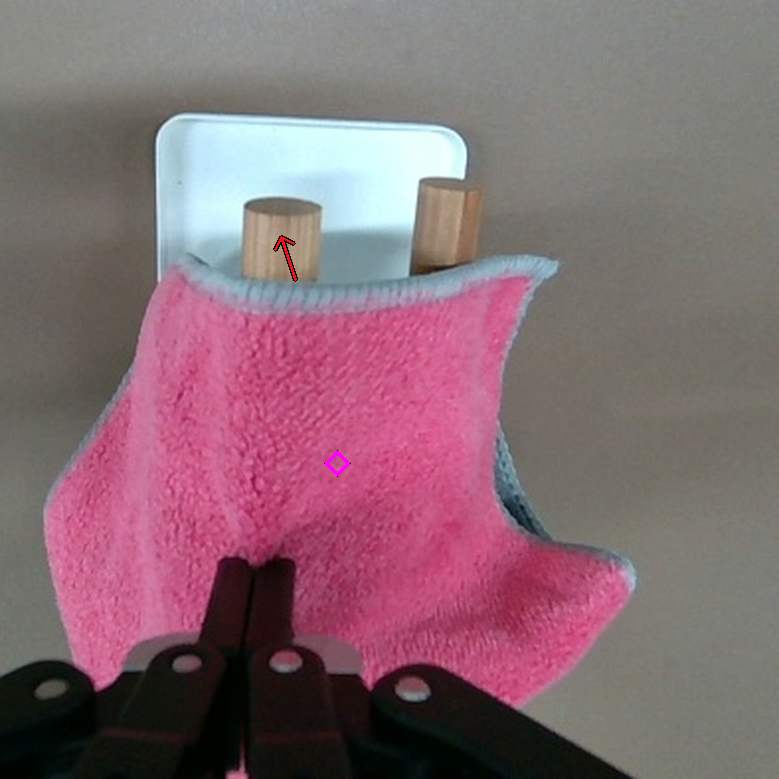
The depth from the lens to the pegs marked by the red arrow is 14 cm.
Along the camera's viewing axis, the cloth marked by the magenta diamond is 16 cm out.
